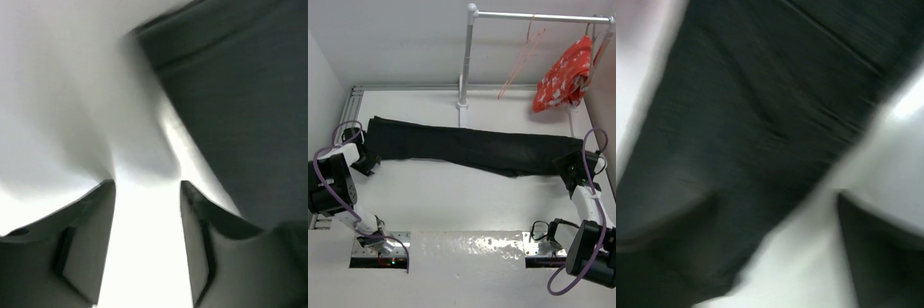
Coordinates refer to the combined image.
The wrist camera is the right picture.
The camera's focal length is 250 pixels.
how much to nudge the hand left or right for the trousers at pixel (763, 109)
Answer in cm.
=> Left: 1.1 cm.
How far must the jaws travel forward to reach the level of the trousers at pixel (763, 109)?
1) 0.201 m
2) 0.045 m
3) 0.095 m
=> 3
